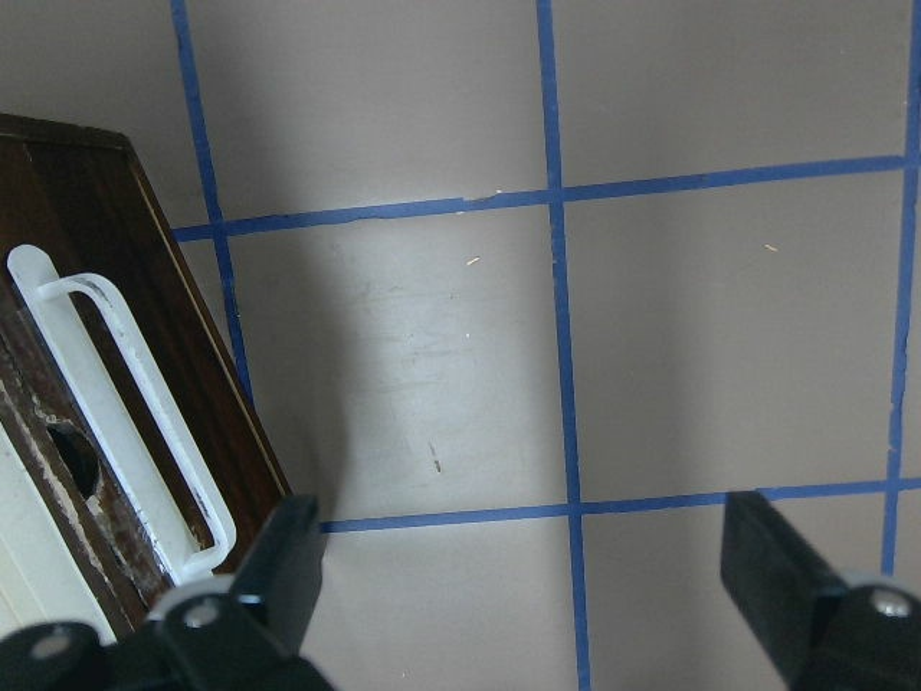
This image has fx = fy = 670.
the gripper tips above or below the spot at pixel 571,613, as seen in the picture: above
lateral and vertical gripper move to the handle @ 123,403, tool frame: 19.8 centimetres left, 3.3 centimetres down
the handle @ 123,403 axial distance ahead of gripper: 18.5 centimetres
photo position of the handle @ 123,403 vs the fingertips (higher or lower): higher
